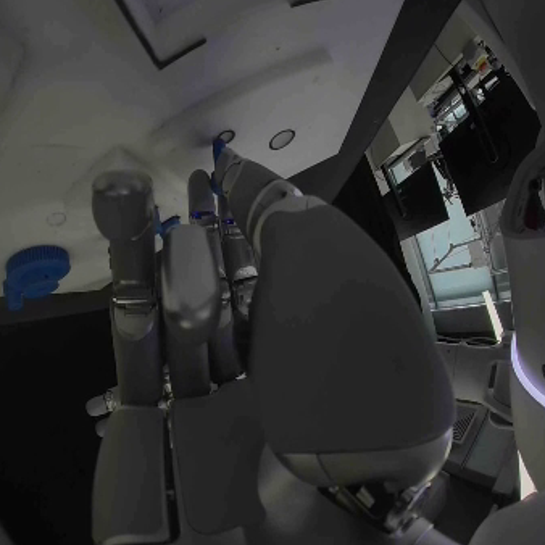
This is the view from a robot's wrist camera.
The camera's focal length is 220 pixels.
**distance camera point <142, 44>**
0.042 meters

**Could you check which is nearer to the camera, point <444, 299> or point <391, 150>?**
point <391, 150>

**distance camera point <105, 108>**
0.068 meters

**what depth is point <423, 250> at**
3.271 meters

